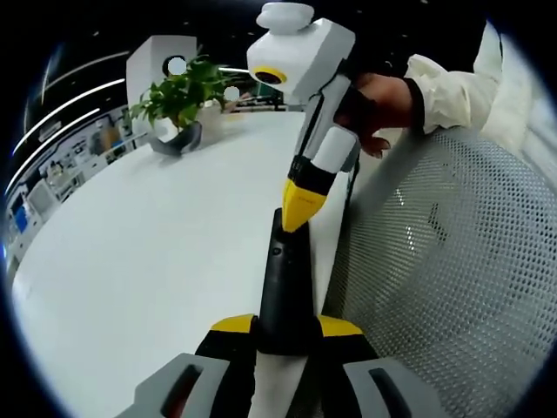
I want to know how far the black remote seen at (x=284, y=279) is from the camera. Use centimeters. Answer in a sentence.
Looking through the camera, the black remote seen at (x=284, y=279) is about 12.8 cm away.

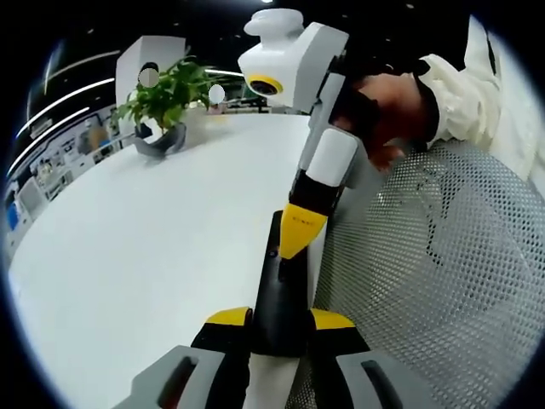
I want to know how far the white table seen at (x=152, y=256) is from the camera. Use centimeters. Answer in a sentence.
Looking through the camera, the white table seen at (x=152, y=256) is about 16.3 cm away.

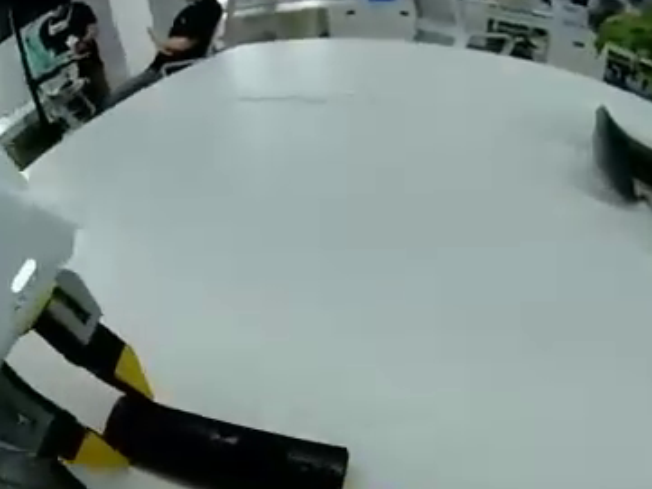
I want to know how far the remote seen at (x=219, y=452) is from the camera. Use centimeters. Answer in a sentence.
Looking through the camera, the remote seen at (x=219, y=452) is about 16.8 cm away.

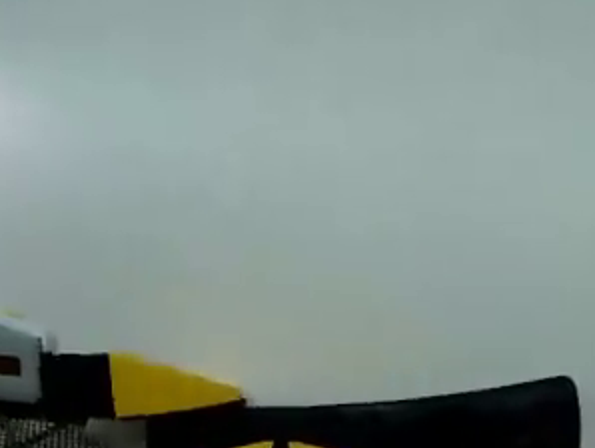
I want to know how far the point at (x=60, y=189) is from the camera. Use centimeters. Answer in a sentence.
Looking through the camera, the point at (x=60, y=189) is about 21.5 cm away.

